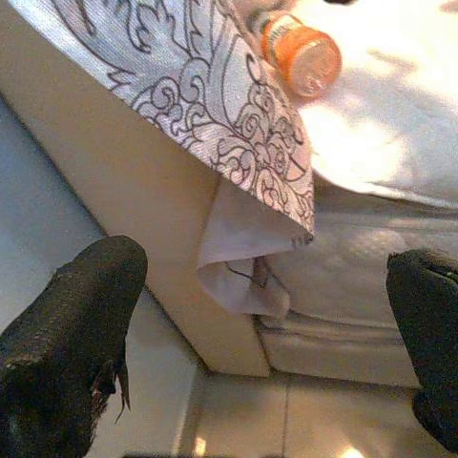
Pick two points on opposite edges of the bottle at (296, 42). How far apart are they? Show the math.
True size ≈ 4.7 cm
Endpoints: (274, 66), (311, 28)
Size in pixels = sqrt((311 - 274)^2 + (66 - 28)^2) = 53 px
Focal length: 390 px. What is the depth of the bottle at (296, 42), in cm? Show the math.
Depth = focal length * true size / size in pixels = 390 * 4.7 / 53 = 34.6 cm
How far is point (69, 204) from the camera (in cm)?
36.9
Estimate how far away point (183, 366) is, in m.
0.684
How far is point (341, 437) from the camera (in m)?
0.691
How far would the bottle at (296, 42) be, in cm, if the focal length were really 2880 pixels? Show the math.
Depth = focal length * true size / size in pixels = 2880 * 4.7 / 53 = 255.4 cm
